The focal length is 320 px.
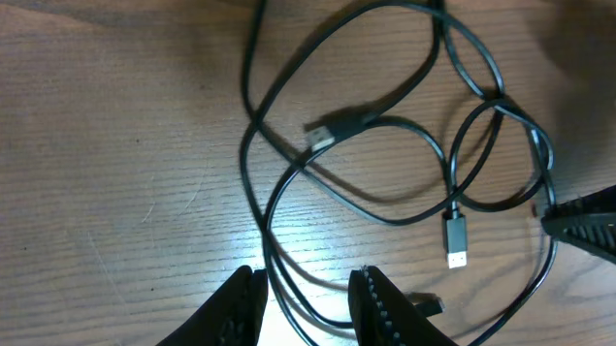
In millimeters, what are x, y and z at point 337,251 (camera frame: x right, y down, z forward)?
(20, 53, 214)

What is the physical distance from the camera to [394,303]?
0.231ft

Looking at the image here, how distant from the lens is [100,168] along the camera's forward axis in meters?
0.173

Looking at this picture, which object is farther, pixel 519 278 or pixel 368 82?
pixel 519 278

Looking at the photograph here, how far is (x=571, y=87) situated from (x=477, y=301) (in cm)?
17.4

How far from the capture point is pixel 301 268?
0.212 metres

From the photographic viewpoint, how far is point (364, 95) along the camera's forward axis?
0.193 metres

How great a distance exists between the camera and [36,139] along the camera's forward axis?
0.538 ft

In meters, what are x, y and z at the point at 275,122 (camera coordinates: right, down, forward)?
(-0.019, -0.030, 0.186)

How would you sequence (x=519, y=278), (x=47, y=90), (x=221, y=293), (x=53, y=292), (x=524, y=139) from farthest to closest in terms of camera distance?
(x=519, y=278), (x=524, y=139), (x=53, y=292), (x=47, y=90), (x=221, y=293)

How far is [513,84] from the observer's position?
0.692ft

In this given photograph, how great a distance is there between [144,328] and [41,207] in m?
0.094

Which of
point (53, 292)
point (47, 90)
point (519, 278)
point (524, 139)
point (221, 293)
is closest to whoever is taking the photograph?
point (221, 293)

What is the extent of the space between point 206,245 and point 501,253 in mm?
219

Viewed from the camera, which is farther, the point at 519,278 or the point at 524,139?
the point at 519,278

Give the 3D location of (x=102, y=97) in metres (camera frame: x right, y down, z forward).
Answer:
(-0.108, -0.040, 0.165)

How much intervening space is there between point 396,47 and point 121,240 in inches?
7.87

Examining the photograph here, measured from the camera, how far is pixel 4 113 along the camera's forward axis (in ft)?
0.521

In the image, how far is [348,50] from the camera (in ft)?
0.606

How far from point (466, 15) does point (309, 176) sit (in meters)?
0.140

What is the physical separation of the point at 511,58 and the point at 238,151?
188 mm

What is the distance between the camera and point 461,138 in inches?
8.23

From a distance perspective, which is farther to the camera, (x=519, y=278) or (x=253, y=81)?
(x=519, y=278)
